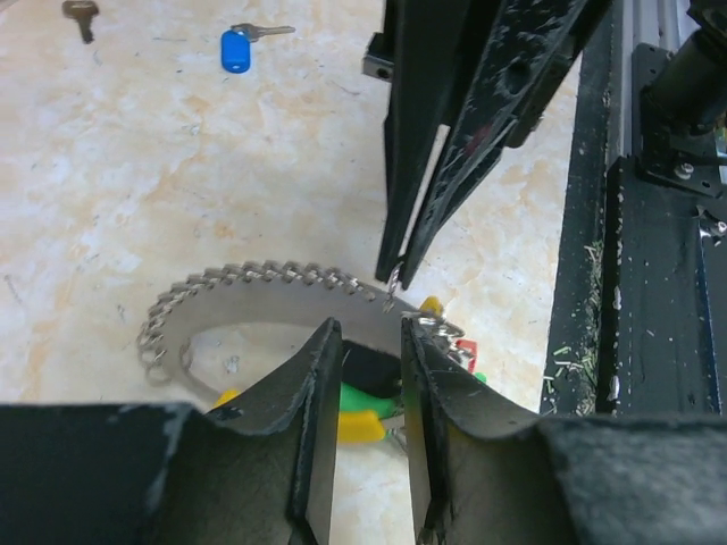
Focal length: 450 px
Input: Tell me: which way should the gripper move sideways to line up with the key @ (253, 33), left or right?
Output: Left
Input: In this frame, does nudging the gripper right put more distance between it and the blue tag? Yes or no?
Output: Yes
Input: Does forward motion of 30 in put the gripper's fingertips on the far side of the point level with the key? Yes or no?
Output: Yes
